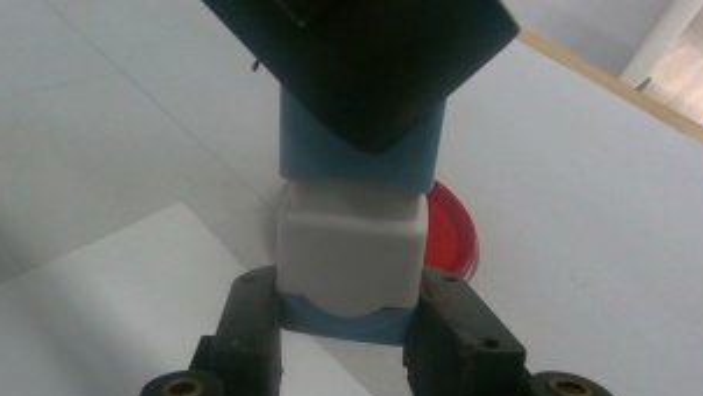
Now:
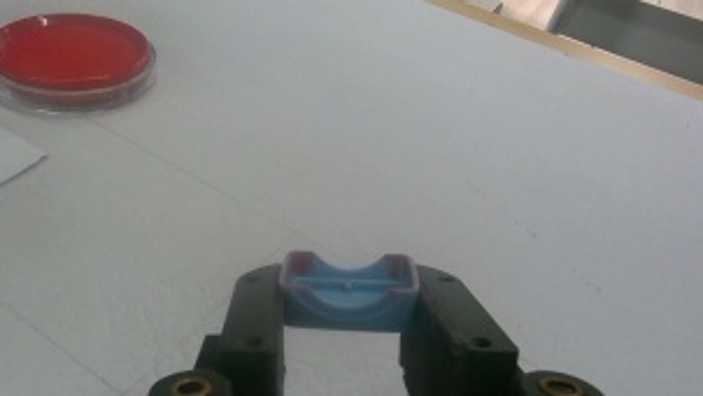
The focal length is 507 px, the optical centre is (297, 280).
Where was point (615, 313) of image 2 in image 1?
out of view
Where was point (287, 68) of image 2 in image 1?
[608, 261]
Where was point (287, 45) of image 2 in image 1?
[596, 218]
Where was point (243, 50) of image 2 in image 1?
[549, 220]
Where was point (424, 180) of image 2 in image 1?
out of view
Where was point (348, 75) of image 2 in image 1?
[680, 282]
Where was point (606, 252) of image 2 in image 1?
out of view
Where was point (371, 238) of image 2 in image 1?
out of view
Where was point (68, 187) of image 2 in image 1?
out of view
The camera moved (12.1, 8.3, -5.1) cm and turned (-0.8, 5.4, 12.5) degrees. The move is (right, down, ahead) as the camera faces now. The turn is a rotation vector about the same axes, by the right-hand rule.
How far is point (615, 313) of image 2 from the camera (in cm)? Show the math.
Same point in image 1: out of view, so can't triangulate
Depth: about 19.6 cm
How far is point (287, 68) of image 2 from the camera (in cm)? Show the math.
Same point in image 1: (608, 261)
Lens distortion: small
Corrected for the turn = (608, 261) rotated by (0.8, -5.4, -12.5) degrees = (535, 196)
Parallax in x = 535 - 287 = 248 px
Pixels from centre = 535 - 297 = 238 px
Depth = (focal length * move right - pixels from centre * move ahead) / parallax = (507 * 12.1 - 238 * (-5.1)) / 248 = (6134.7 - (-1213.8)) / 248 = 7348.5 / 248 = 29.6 cm
